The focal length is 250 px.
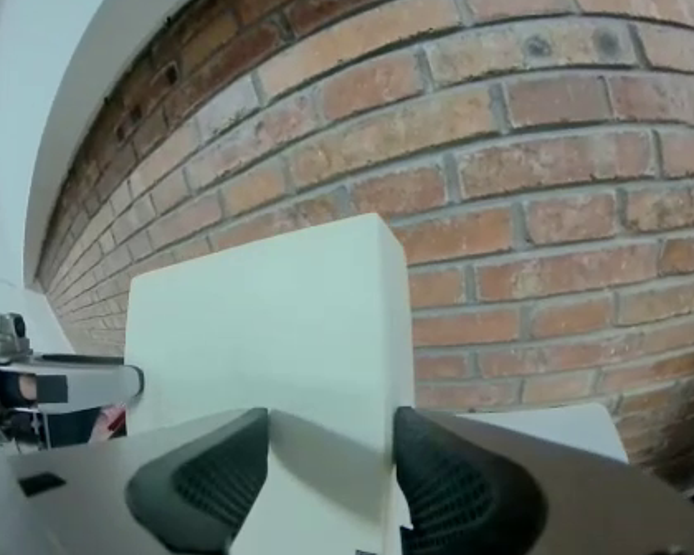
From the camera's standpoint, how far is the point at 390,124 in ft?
0.786

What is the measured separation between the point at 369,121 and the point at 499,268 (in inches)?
8.39

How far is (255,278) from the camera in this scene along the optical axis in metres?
0.107

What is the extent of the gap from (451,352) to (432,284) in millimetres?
102

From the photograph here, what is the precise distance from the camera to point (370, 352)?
0.092 m

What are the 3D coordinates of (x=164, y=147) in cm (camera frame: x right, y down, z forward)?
(-30.3, -22.4, 33.5)

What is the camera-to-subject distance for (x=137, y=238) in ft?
1.468

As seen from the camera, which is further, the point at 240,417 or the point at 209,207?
the point at 209,207

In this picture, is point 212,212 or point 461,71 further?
point 212,212

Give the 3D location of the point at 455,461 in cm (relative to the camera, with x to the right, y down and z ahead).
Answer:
(3.1, 5.1, 5.7)

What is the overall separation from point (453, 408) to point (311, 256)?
1.227 feet

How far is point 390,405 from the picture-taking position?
88 millimetres

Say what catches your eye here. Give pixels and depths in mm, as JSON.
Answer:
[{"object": "slab", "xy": [275, 334], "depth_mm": 101}]

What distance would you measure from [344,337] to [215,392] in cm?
7.3

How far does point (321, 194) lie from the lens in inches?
11.49

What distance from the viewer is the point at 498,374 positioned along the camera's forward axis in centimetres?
30.6

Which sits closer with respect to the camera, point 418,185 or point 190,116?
point 418,185

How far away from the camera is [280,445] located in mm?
93
